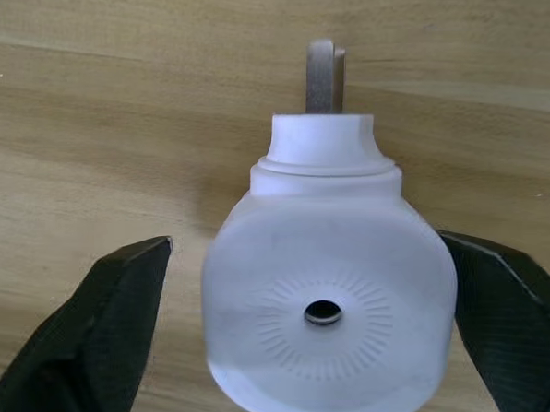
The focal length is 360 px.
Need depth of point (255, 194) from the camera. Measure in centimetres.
8.3
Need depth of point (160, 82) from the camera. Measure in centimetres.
10.4
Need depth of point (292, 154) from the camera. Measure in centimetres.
7.8
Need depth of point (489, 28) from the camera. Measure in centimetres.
9.3
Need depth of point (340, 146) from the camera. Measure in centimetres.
7.5
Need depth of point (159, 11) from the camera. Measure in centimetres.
9.9
